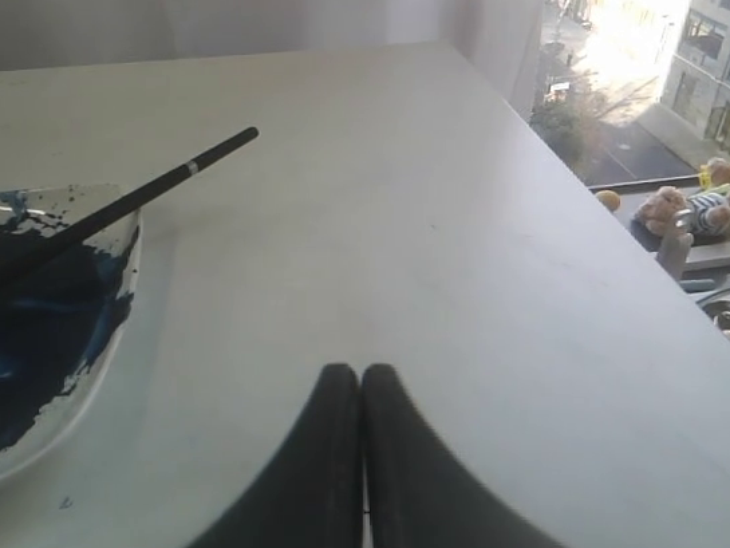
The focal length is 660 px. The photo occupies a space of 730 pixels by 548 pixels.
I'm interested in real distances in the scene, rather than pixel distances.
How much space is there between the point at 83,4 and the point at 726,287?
123.0 cm

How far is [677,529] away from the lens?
277 millimetres

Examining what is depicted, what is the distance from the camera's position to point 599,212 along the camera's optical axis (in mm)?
460

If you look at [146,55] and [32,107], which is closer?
[32,107]

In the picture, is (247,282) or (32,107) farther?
(32,107)

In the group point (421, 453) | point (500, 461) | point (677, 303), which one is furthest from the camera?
point (677, 303)

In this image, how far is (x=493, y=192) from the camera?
18.84 inches

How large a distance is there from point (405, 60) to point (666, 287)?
0.388m

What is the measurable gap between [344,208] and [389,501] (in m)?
0.389

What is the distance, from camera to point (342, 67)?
665 mm

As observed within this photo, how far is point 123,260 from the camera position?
0.389 meters

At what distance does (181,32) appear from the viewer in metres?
0.741

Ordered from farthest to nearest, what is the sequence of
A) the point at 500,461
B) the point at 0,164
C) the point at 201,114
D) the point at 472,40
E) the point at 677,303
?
the point at 472,40 > the point at 201,114 > the point at 0,164 > the point at 677,303 > the point at 500,461

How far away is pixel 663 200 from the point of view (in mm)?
1568

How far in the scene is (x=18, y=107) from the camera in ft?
1.908

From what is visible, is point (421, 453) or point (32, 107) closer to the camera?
point (421, 453)

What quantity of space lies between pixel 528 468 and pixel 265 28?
62.3cm

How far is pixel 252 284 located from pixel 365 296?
68 millimetres

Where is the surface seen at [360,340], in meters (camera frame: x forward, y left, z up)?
(0.358, 0.002, -0.036)

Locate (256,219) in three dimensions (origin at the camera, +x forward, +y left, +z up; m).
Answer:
(0.448, 0.074, 0.038)

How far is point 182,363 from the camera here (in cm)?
34.3

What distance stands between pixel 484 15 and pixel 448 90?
24.9cm

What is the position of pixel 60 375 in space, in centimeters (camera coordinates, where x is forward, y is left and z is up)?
(32.7, 15.0, -5.0)
